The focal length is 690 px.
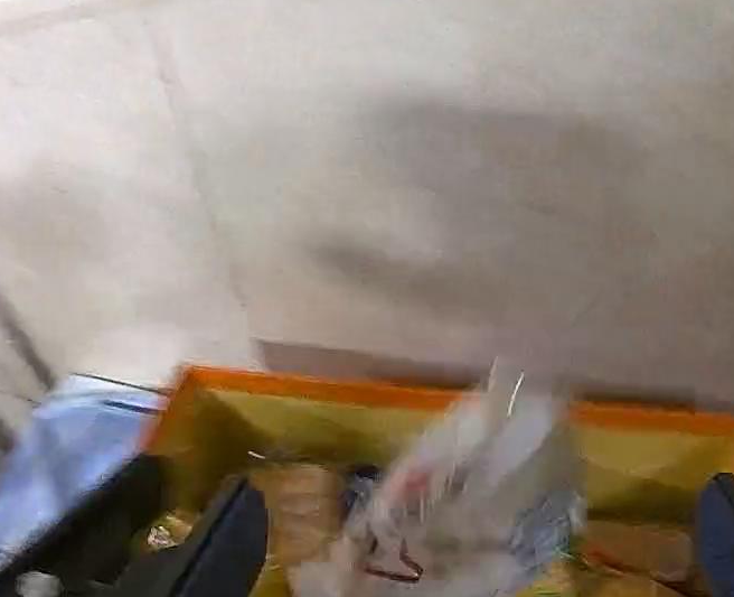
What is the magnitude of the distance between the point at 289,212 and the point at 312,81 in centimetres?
8.7

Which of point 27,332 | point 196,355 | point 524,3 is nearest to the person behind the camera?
point 524,3

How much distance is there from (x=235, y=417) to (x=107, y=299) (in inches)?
5.93

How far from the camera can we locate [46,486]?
20.45 inches

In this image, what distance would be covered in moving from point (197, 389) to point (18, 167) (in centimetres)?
20.6

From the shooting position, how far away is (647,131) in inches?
11.10

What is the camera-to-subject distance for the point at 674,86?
263mm

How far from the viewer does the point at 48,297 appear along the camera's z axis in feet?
1.778

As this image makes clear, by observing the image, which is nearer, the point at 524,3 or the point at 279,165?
the point at 524,3

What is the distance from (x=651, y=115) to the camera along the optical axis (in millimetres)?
276

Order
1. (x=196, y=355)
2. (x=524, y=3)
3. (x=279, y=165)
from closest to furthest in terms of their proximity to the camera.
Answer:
(x=524, y=3)
(x=279, y=165)
(x=196, y=355)

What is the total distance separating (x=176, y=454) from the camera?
0.414 metres

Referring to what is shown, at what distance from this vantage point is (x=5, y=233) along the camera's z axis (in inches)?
19.86

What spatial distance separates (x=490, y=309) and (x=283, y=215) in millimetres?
129

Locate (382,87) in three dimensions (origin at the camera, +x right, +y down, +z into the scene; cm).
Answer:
(0.5, -9.8, 31.4)

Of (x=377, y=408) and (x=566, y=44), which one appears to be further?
(x=377, y=408)

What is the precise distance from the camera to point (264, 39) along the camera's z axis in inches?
12.47

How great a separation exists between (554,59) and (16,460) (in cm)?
53.7

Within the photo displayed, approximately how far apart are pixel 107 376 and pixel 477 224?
0.398 meters

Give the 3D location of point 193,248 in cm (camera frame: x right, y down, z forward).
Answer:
(-11.3, -3.2, 43.7)

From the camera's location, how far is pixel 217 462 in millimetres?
446

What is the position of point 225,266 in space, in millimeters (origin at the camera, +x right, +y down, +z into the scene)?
(-91, -21, 437)

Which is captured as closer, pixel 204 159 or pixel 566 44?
pixel 566 44
